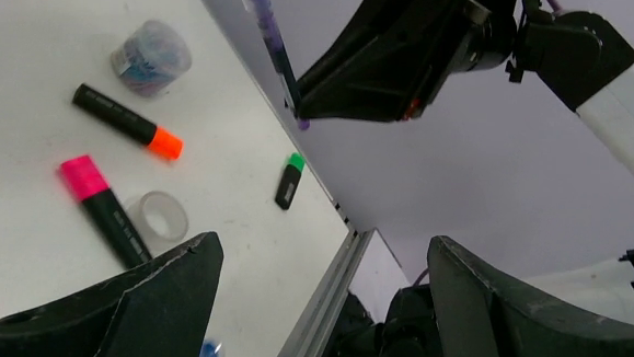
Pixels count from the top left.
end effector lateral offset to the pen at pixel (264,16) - Left by 1.2 in
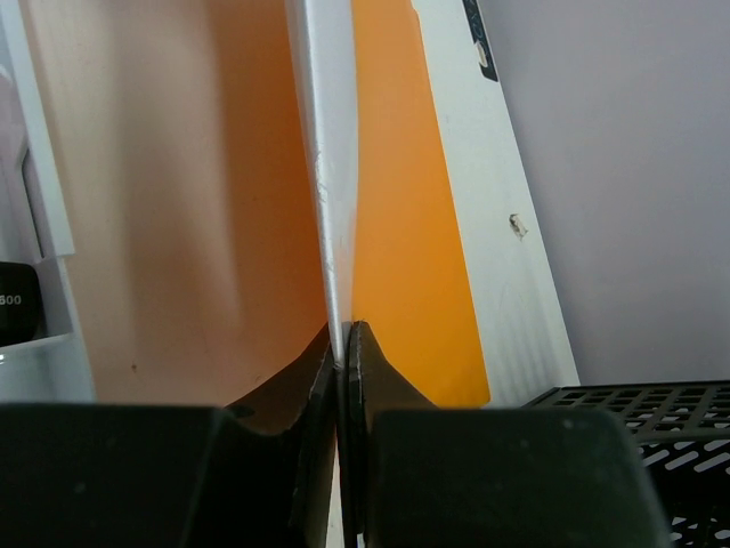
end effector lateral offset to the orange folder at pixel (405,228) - Right by 1.2 in
